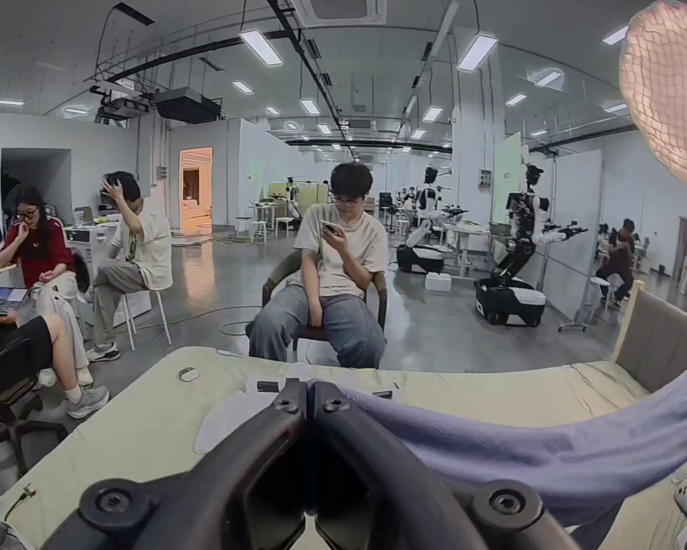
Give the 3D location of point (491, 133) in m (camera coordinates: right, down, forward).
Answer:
(3.209, -2.901, 5.004)

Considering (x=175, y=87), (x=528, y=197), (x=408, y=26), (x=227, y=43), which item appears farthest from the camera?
(x=175, y=87)

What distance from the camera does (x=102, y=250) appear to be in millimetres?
1562

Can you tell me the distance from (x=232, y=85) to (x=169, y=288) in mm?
6027

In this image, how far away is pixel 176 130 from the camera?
595.1cm

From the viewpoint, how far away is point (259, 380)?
824 mm

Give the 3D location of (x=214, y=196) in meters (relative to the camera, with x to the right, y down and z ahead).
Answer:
(-3.233, -1.986, 6.440)

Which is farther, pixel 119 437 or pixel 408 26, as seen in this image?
pixel 408 26

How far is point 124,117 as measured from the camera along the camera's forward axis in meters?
4.994

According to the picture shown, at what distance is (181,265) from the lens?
3.832 metres

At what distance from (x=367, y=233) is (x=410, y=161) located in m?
6.009

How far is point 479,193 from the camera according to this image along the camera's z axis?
209.45 inches

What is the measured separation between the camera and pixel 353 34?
479.5cm

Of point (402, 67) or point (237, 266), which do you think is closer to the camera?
point (237, 266)

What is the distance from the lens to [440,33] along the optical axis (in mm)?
3591

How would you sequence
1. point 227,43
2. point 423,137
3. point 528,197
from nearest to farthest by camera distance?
point 528,197, point 227,43, point 423,137

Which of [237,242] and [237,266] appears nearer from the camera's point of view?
[237,266]

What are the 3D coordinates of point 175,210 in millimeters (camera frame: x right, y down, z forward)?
(-4373, -1689, 6411)

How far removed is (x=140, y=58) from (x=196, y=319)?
22.451 feet

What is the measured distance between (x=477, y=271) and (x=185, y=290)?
168.10 inches

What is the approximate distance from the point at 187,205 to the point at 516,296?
7.378 m

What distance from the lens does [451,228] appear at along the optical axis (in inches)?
143.90

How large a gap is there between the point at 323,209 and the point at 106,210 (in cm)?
674.2
